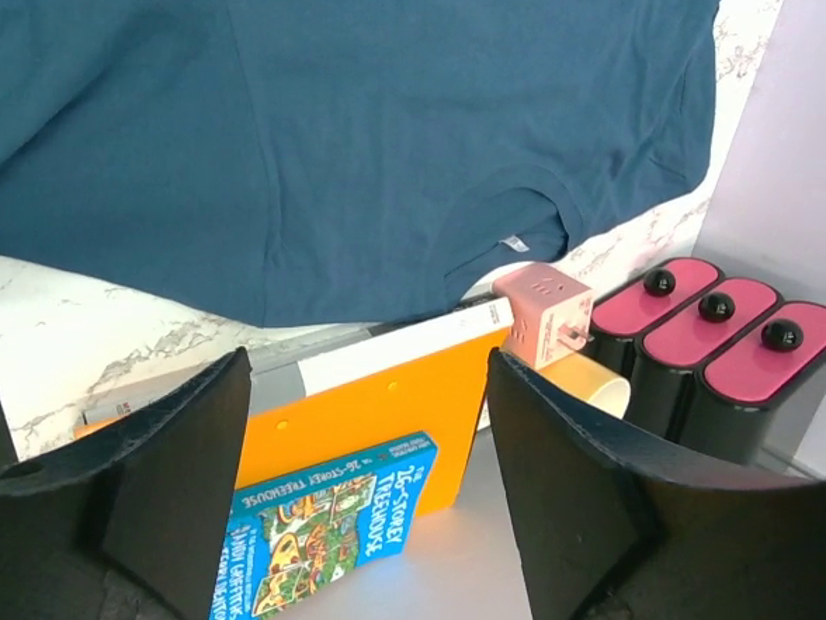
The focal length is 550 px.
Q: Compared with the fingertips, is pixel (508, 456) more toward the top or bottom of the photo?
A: Pixel (508, 456) is nearer the bottom of the photo than the fingertips.
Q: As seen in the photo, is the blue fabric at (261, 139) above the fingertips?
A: Yes.
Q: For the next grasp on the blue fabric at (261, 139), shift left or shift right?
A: Easy: left.
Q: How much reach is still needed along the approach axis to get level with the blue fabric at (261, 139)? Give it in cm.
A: The blue fabric at (261, 139) is 17.5 centimetres ahead.
